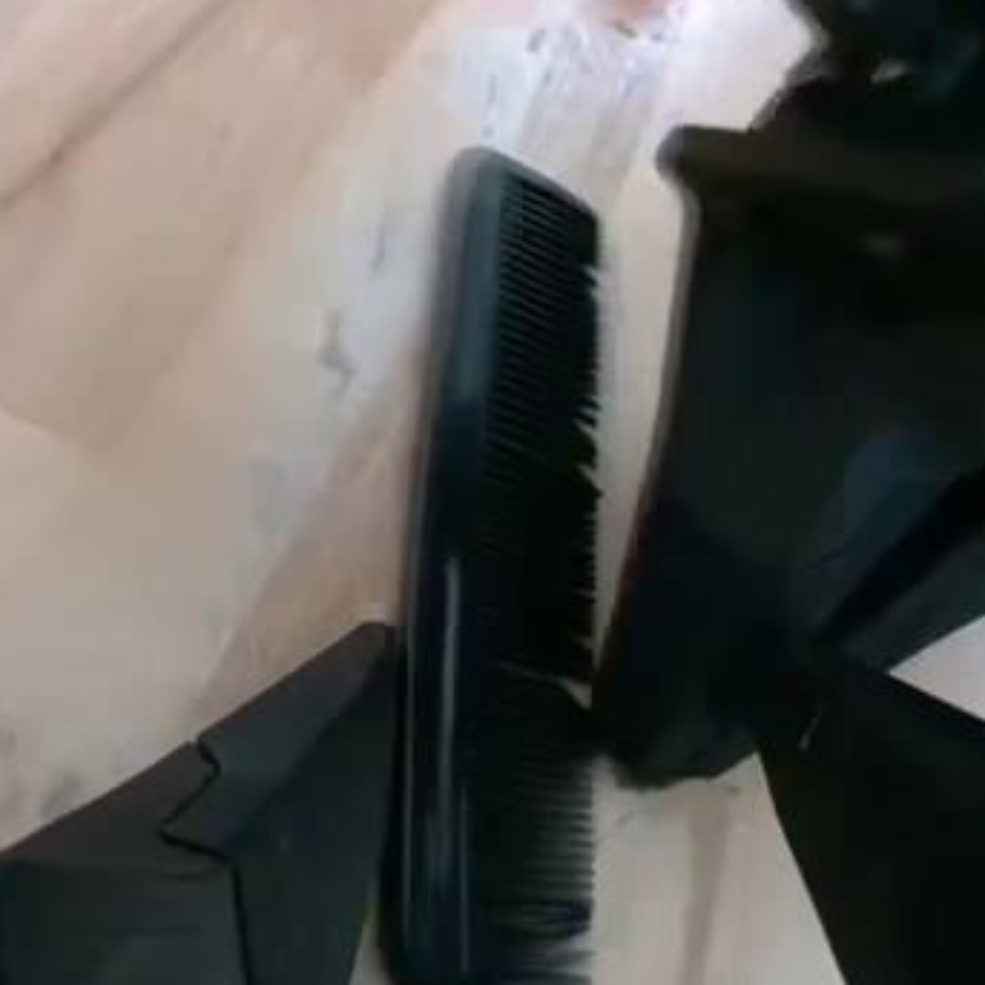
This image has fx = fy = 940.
Query: what in-plane offset gets the end effector aligned with the comb at (x=492, y=615) in the wrist cam view
Round it.
Result: Left: 1 cm, up: 1 cm
Query: Looking at this photo, what's the depth of the comb at (x=492, y=615)? Round it.
Result: 11 cm
